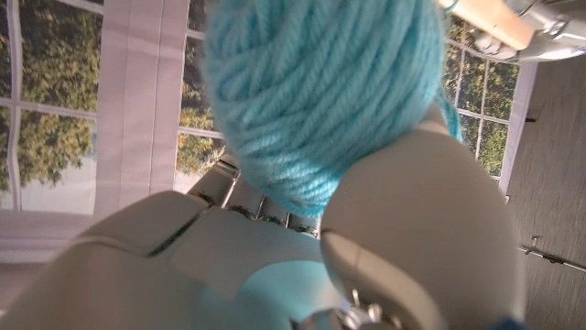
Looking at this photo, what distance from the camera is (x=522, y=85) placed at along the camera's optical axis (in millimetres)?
773

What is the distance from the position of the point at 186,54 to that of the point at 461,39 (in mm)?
864

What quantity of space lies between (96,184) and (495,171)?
4.061ft

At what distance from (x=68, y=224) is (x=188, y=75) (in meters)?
0.39

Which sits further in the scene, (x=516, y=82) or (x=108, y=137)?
(x=516, y=82)

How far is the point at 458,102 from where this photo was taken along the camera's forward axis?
71.0 centimetres

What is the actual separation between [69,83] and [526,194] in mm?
2378

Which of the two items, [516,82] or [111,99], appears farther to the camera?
[516,82]

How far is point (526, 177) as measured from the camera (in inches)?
57.76

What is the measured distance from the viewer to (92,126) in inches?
16.80

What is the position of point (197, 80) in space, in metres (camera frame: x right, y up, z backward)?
(-0.230, 0.196, -0.471)

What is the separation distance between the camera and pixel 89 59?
1.360 feet

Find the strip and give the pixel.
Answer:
[494,19]

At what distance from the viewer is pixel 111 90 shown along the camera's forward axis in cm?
42.9

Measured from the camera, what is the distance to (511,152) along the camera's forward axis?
30.88 inches

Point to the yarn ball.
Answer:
(320, 92)

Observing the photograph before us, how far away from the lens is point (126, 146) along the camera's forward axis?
0.45 m

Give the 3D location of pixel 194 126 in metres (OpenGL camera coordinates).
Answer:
(-0.242, 0.099, -0.482)

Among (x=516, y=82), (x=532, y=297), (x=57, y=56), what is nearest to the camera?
(x=57, y=56)
